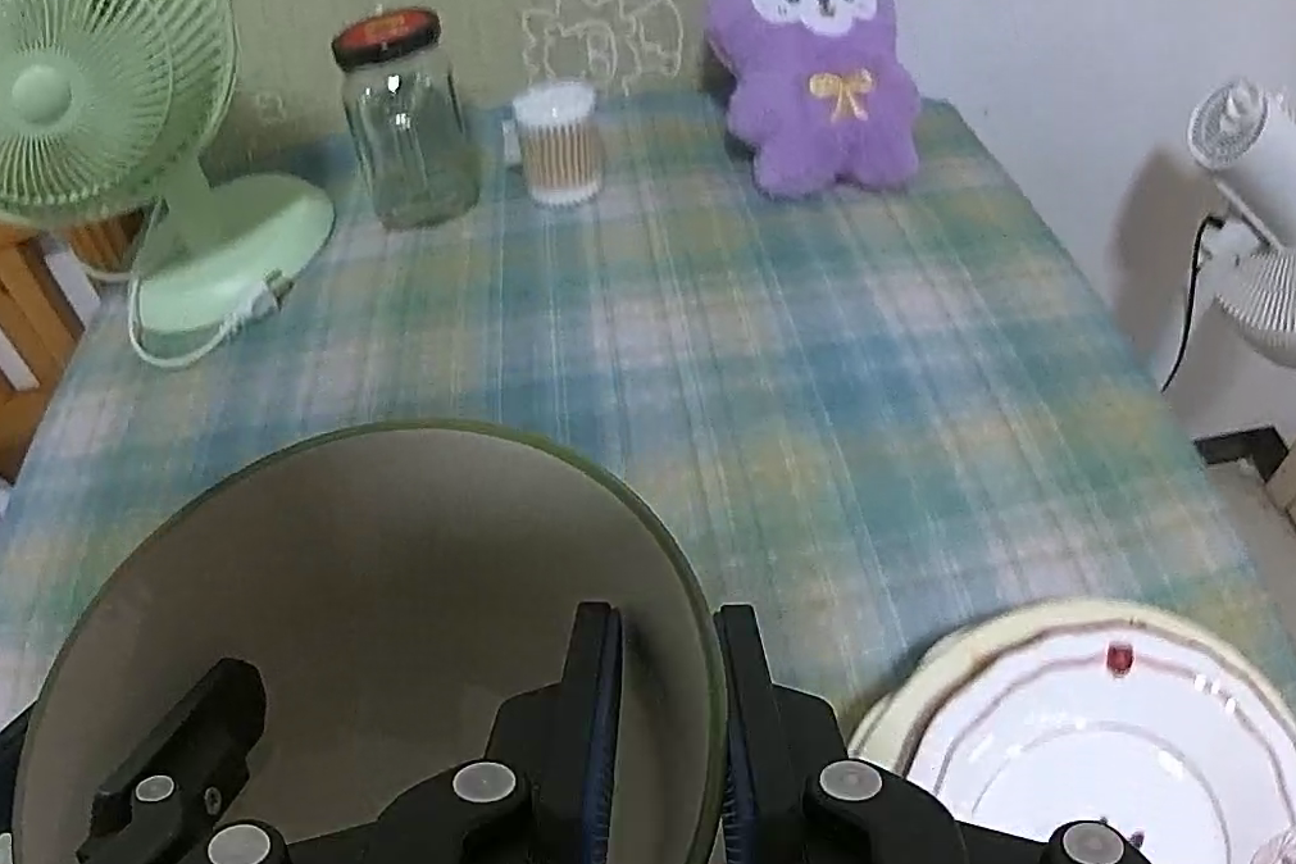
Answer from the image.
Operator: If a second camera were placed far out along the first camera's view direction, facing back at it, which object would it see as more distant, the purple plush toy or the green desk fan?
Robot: The green desk fan.
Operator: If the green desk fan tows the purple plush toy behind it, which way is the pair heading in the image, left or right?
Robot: Left.
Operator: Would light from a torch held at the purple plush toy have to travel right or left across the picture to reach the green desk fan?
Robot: Left.
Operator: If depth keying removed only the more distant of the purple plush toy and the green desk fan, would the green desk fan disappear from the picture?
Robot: No.
